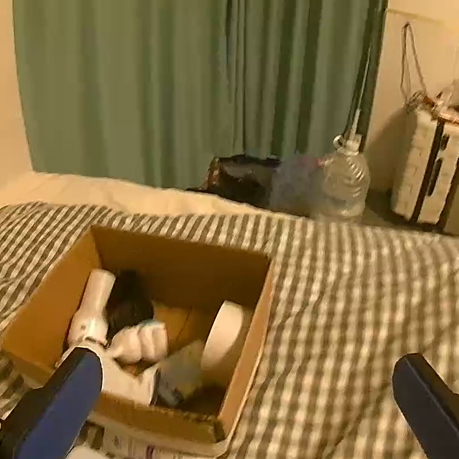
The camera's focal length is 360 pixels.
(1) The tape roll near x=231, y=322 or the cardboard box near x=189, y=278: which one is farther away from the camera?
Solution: cardboard box
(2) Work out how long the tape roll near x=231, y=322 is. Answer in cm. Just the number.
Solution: 7.4
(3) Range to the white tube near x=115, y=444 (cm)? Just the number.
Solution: 30.6
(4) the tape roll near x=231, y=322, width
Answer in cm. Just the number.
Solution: 3.1
